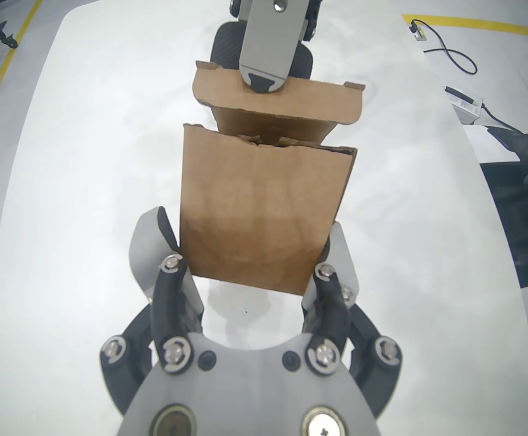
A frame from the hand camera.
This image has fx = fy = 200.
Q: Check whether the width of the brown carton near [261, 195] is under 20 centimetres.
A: yes
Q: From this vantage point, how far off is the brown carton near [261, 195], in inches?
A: roughly 3.8 inches
